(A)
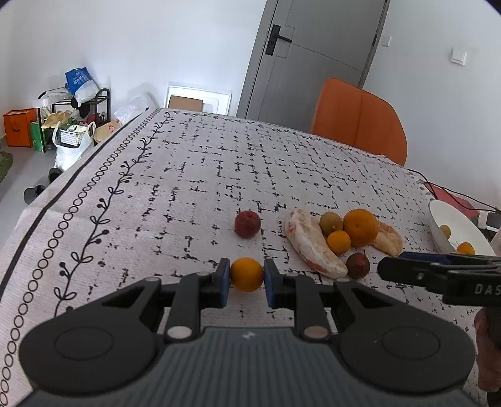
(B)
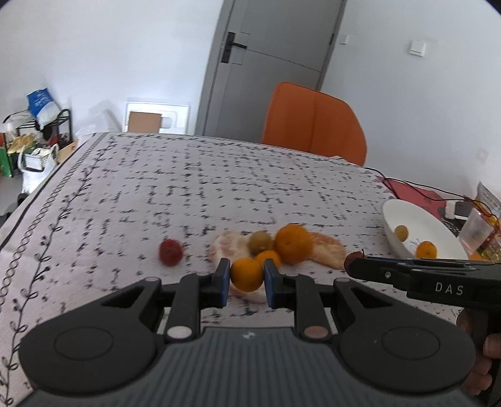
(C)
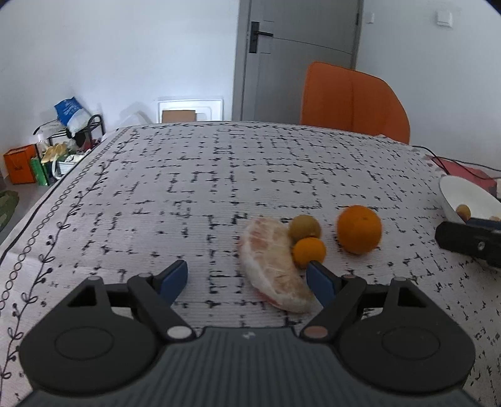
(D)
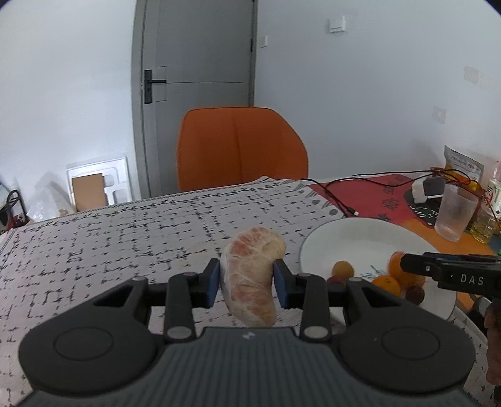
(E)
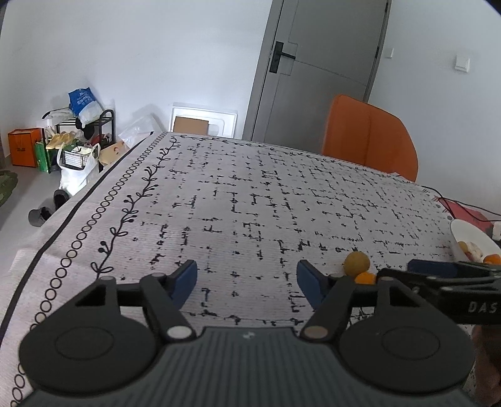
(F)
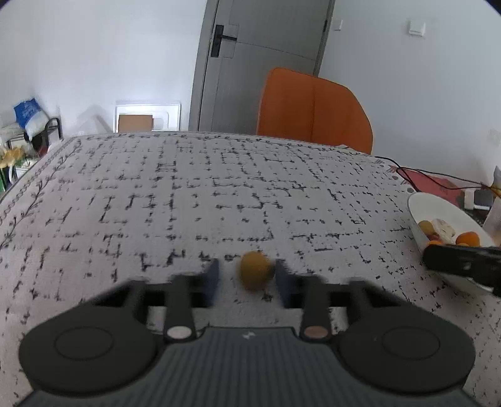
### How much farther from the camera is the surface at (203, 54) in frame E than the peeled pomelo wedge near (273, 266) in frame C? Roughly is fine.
1145 mm

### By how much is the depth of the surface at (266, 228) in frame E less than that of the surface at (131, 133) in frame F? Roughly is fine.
129 mm

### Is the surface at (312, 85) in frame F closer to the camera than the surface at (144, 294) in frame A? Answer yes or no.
No

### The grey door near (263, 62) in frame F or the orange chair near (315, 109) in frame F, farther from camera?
The grey door

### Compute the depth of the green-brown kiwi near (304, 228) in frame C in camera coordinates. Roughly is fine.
179 mm

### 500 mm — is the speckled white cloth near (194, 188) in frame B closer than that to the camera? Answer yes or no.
Yes

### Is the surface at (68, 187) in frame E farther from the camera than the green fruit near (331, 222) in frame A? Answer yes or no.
Yes

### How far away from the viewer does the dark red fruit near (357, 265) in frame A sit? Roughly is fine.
195 mm

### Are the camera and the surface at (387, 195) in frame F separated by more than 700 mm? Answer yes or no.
No

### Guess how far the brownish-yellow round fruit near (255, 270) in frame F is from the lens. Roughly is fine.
153 mm

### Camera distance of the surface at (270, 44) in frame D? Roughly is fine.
1292 mm

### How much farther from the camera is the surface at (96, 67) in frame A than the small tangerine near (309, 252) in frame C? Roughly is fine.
1065 mm

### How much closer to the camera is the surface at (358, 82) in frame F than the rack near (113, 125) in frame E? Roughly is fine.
364 mm

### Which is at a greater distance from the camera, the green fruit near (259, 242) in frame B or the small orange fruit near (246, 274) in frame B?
The green fruit

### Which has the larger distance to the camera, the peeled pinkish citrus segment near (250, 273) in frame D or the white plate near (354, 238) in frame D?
The white plate

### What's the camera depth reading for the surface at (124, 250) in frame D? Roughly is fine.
289 mm

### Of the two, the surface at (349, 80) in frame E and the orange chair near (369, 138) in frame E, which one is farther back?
The surface at (349, 80) in frame E

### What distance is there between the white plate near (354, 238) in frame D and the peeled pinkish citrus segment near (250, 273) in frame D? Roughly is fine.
221 mm

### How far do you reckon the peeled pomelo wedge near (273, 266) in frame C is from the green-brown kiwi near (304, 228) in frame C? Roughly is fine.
45 mm

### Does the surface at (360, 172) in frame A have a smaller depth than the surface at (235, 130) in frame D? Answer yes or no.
Yes

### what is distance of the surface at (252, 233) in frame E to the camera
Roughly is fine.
223 mm

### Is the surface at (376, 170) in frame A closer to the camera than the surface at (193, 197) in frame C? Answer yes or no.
No

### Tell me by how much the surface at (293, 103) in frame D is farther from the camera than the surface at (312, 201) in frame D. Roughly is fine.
788 mm

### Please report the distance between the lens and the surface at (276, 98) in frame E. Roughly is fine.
1499 mm

